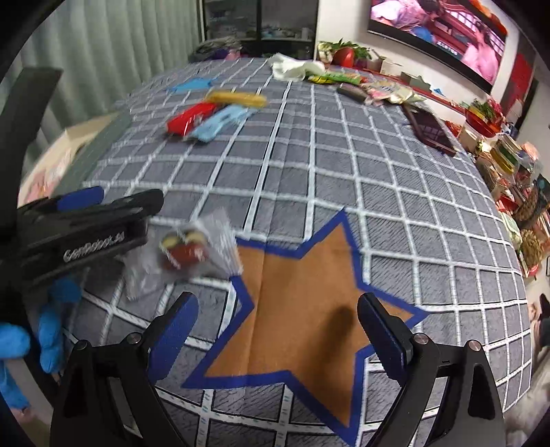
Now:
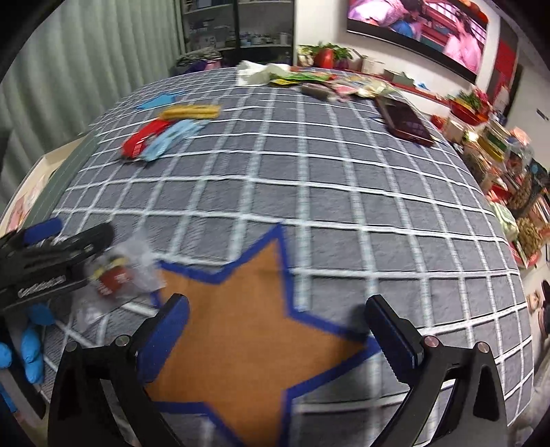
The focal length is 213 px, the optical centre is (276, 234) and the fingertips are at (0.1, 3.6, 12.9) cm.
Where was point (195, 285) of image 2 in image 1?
[272, 260]
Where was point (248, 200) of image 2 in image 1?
[313, 187]
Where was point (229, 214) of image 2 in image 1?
[297, 197]
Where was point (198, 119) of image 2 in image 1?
[245, 106]
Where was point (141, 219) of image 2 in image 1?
[203, 195]
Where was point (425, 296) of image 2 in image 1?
[451, 279]
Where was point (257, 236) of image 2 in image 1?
[325, 219]
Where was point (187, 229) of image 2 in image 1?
[258, 208]
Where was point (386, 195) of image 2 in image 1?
[420, 195]
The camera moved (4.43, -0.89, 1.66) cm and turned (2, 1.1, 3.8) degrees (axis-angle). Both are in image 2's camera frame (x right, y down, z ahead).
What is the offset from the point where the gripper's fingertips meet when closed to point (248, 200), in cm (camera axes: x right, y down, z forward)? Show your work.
In image 1: (313, 187)
Lens distortion: small
Without the rotation = (313, 187) rotated by (-2, -1.1, -3.8) degrees = (306, 193)
Parallax in x = 306 - 248 = 58 px
Pixels from centre = 306 - 276 = 30 px
Depth = (focal length * move right - pixels from centre * move ahead) / parallax = (213 * 4.43 - 30 * 1.66) / 58 = (943.59 - 49.8) / 58 = 893.79 / 58 = 15.4 cm
Right of the camera = (x - centre x) * depth / focal length = (248 - 276) * 15.4 / 213 = -2.0 cm
Down from the camera = (y - centre y) * depth / focal length = (200 - 234) * 15.4 / 213 = -2.5 cm
From the fingertips = (right, down, depth) - fingertips = (-2.0, -2.5, 15.4) - (0.1, 3.6, 12.9) = (-2.1, -6.1, 2.5) cm
Between the fingers? no
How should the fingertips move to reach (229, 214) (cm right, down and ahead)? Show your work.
In image 1: (297, 197)
Lens distortion: small
Without the rotation = (297, 197) rotated by (-2, -1.1, -3.8) degrees = (291, 204)
Parallax in x = 291 - 229 = 62 px
Pixels from centre = 291 - 276 = 15 px
Depth = (focal length * move right - pixels from centre * move ahead) / parallax = (213 * 4.43 - 15 * 1.66) / 62 = (943.59 - 24.9) / 62 = 918.69 / 62 = 14.8 cm
Right of the camera ≈ -3.4 cm
Down from the camera ≈ -1.5 cm
From the fingertips = (right, down, depth) - fingertips = (-3.4, -1.5, 14.8) - (0.1, 3.6, 12.9) = (-3.5, -5.1, 1.9) cm
Between the fingers? no
